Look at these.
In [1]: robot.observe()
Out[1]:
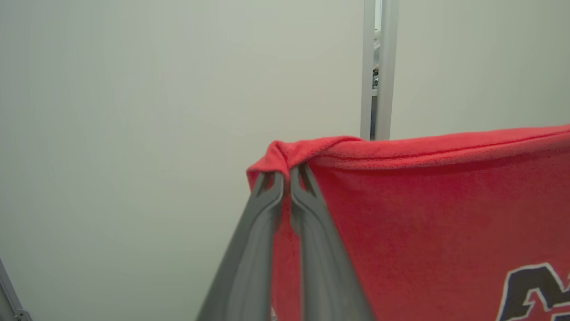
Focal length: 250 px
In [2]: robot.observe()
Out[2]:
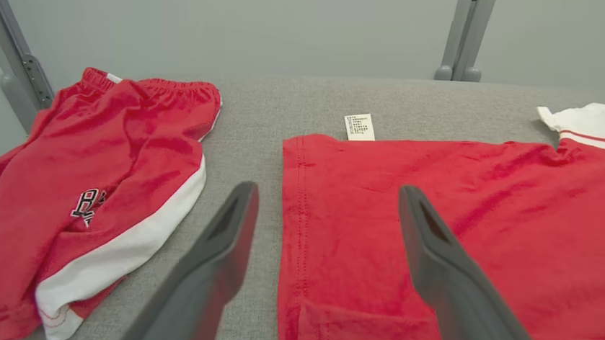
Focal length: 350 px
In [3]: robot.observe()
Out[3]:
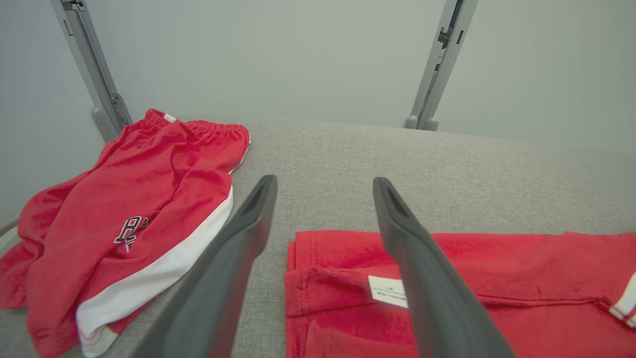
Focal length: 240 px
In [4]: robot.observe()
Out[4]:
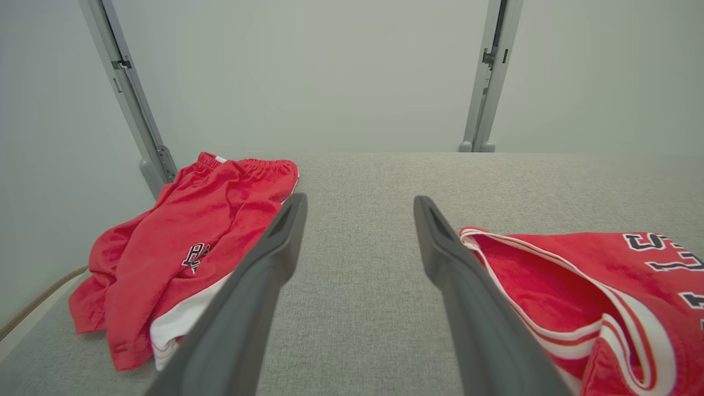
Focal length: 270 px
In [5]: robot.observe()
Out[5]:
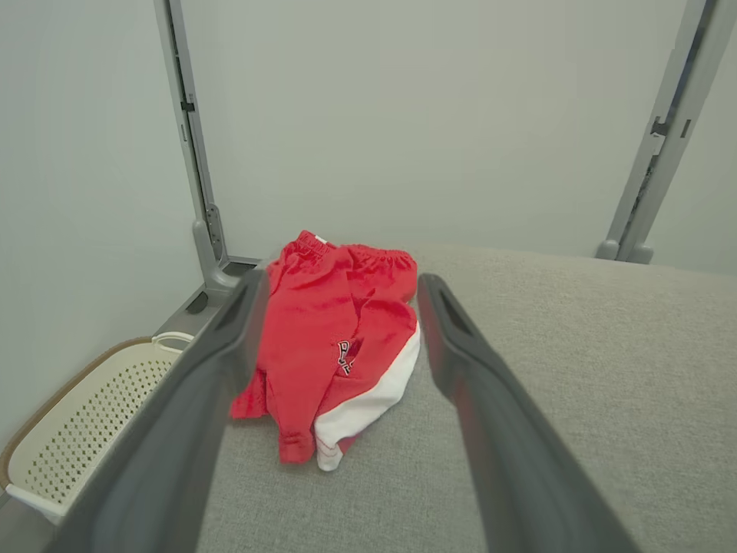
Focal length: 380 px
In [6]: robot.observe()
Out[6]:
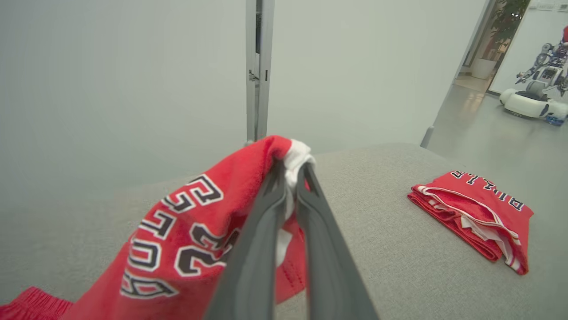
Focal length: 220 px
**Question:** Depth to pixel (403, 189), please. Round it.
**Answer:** 45 centimetres

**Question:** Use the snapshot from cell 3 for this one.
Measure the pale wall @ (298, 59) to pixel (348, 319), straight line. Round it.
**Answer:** 69 centimetres

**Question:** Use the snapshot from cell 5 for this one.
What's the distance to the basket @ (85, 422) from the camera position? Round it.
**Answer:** 54 centimetres

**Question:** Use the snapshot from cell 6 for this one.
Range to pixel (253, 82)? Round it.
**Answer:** 74 centimetres

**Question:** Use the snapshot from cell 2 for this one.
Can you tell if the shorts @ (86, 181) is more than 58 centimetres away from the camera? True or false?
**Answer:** false

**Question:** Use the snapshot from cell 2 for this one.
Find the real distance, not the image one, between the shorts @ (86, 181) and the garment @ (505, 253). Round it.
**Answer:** 31 centimetres

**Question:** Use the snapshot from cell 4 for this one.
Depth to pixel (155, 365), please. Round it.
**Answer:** 18 centimetres

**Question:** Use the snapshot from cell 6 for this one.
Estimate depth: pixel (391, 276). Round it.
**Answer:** 29 centimetres

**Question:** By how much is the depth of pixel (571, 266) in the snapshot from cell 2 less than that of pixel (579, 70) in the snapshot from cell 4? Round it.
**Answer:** 47 centimetres

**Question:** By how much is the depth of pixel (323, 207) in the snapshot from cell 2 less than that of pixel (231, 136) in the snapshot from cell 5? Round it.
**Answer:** 61 centimetres

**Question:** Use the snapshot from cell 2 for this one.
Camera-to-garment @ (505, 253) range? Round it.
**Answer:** 24 centimetres

